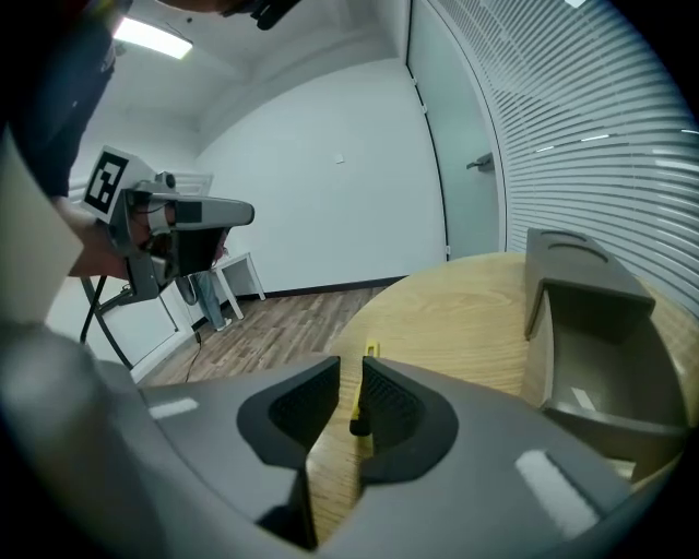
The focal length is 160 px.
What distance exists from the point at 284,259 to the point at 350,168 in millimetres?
1316

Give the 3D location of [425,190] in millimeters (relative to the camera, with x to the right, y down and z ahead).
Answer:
(693, -813, 1373)

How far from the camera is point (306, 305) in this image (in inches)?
73.52

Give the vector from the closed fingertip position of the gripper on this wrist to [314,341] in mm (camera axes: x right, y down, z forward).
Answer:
(-300, 472, 1164)

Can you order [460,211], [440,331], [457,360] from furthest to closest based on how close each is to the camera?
1. [460,211]
2. [440,331]
3. [457,360]

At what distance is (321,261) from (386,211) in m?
0.911

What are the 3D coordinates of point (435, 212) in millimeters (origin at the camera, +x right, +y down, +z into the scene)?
(803, -620, 1428)

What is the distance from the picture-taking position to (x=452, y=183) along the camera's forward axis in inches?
41.90

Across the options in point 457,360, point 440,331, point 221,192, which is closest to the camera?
point 457,360

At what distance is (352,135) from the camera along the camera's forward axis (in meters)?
1.315

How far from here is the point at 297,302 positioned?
197.1 centimetres

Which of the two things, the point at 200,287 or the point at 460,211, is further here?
the point at 200,287

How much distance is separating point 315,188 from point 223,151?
161.8 cm

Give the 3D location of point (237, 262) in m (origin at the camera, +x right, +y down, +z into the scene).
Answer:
(-1.718, -0.213, 2.185)

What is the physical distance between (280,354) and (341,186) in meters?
1.651

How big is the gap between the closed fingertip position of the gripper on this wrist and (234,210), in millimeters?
159

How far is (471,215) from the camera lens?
2.983ft

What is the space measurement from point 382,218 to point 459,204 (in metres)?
0.726

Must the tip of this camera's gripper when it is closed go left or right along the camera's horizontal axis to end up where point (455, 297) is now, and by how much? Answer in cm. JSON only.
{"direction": "right", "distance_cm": 15.6}

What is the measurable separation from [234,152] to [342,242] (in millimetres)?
1940

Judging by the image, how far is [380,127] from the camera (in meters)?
1.224

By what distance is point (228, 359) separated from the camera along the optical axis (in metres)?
1.202

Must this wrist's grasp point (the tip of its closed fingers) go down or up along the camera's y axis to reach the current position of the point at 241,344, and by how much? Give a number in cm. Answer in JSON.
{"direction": "down", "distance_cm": 62.0}

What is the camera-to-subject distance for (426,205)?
1429mm

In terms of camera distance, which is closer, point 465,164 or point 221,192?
point 465,164

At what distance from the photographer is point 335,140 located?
1.363m
